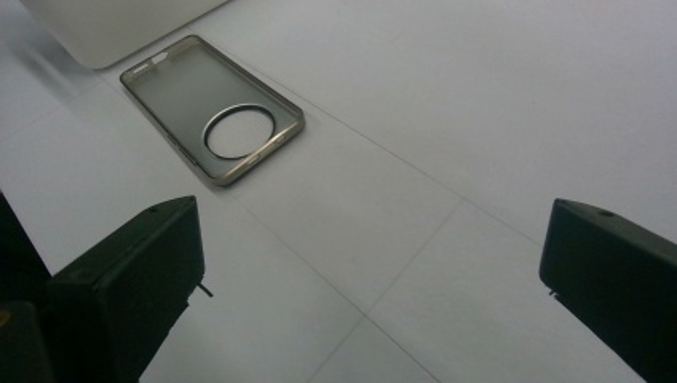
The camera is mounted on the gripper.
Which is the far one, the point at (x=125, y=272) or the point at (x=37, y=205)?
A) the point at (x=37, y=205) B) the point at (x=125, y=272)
A)
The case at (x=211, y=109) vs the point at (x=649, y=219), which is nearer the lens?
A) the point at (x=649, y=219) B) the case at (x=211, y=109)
A)
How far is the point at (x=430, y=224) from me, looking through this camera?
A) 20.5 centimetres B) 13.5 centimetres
A)
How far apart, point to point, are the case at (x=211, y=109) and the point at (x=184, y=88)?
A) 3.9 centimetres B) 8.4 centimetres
A)
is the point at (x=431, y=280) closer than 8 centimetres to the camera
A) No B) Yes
A)
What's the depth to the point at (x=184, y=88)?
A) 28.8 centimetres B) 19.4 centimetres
A)
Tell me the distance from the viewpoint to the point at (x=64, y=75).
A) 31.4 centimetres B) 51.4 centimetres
A)
